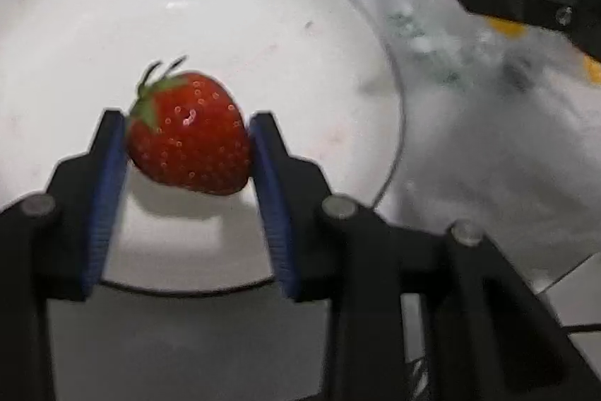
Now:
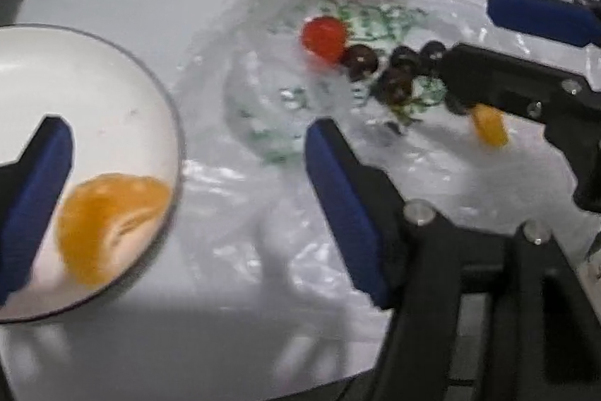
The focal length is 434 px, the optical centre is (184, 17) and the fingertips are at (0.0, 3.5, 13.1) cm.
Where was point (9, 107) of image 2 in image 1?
[155, 22]
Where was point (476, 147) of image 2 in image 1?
[586, 84]
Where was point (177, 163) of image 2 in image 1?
[393, 81]
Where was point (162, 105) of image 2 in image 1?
[354, 17]
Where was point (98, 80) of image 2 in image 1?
out of view
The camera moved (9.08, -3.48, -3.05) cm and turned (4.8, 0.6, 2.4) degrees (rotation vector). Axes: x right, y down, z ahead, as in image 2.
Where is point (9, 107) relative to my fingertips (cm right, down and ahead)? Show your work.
In image 1: (155, 22)
Lens distortion: too large to triangulate
Depth ≈ 24.8 cm
Right of the camera ≈ -10.8 cm
Down from the camera ≈ 5.6 cm
From the fingertips = (right, down, depth) − fingertips = (-10.8, 5.6, 24.8) − (0.0, 3.5, 13.1) = (-10.8, 2.1, 11.7) cm
Would closing now pinch that exact spot? no
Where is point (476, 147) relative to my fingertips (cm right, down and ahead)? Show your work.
In image 1: (586, 84)
Lens distortion: too large to triangulate
Depth ≈ 24.4 cm
Right of the camera ≈ 20.5 cm
Down from the camera ≈ 9.1 cm
From the fingertips = (right, down, depth) − fingertips = (20.5, 9.1, 24.4) − (0.0, 3.5, 13.1) = (20.5, 5.6, 11.3) cm
Would closing now pinch that exact spot? no
